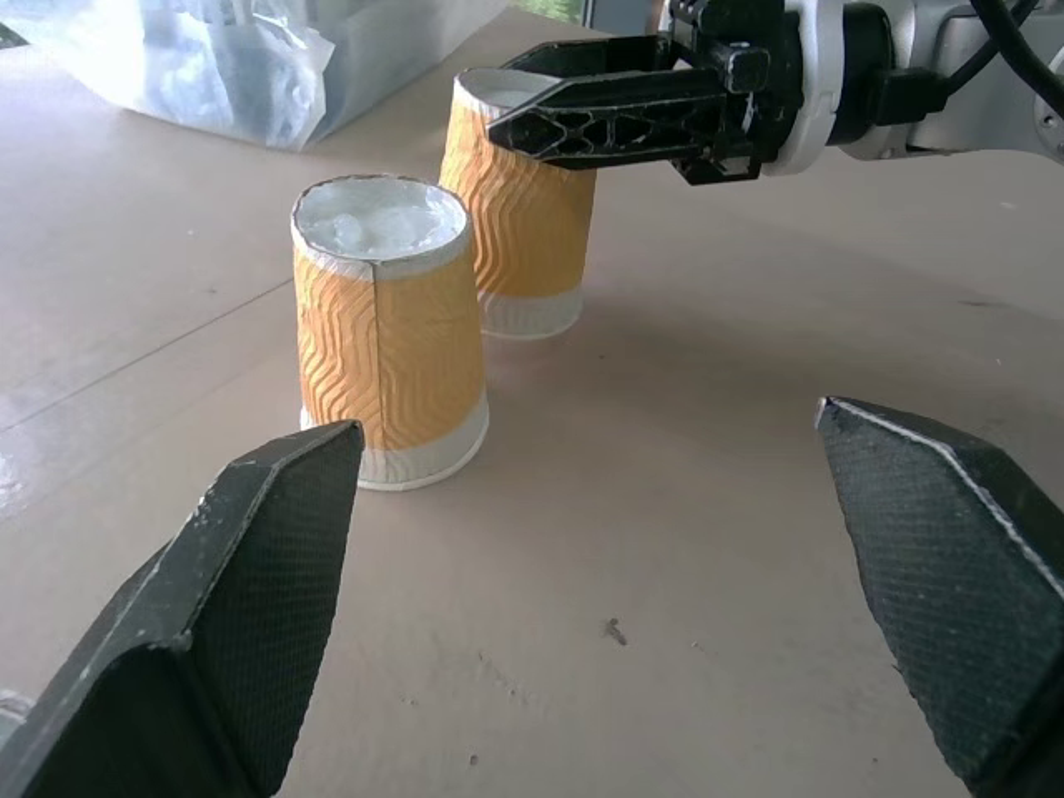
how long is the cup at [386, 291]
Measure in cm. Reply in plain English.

Roughly 10.7 cm.

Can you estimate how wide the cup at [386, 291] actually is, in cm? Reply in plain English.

Approximately 5.9 cm.

